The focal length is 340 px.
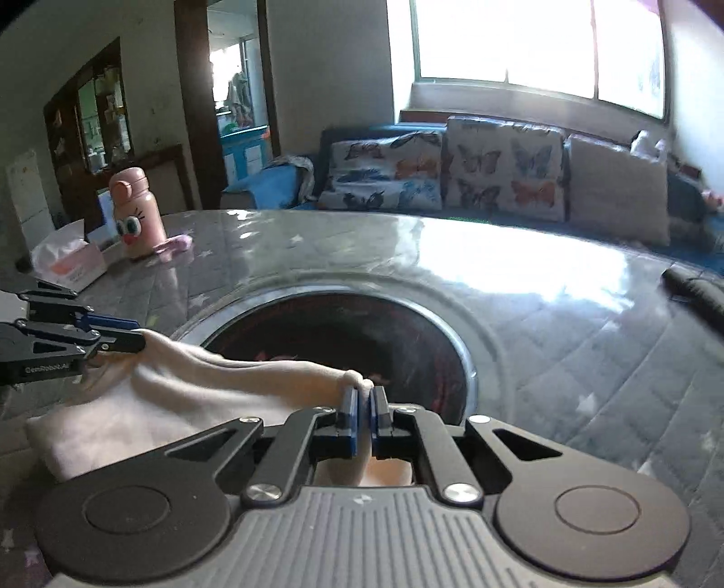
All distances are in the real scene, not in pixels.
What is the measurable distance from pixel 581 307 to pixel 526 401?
0.509 ft

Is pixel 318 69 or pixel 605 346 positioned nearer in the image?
pixel 605 346

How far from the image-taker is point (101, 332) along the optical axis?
0.653ft

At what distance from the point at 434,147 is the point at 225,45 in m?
3.309

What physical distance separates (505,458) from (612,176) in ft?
5.931

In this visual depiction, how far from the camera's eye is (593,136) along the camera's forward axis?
1.609 m

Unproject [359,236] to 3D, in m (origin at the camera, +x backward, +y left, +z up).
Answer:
(-0.458, 0.003, 0.107)

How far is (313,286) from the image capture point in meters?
0.356

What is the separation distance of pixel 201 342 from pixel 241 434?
24.5cm

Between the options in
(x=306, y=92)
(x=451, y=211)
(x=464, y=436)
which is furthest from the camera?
(x=306, y=92)

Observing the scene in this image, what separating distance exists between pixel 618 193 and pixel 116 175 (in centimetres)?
188.9

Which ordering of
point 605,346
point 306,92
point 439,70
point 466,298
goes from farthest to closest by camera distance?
1. point 439,70
2. point 306,92
3. point 466,298
4. point 605,346

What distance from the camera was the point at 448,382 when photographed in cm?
23.9

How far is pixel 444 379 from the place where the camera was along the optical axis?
0.241 meters

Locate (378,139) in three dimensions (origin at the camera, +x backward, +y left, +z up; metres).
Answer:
(-1.604, -0.087, 0.914)

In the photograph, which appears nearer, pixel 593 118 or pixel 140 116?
pixel 593 118

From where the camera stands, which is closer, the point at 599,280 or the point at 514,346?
the point at 514,346

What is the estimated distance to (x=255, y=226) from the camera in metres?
0.528

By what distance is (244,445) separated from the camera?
75mm

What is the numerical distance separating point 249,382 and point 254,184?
141.8cm

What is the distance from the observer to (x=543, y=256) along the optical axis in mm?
389

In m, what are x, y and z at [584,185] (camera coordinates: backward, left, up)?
(-1.308, -1.096, 0.635)

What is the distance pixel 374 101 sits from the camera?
1671 mm
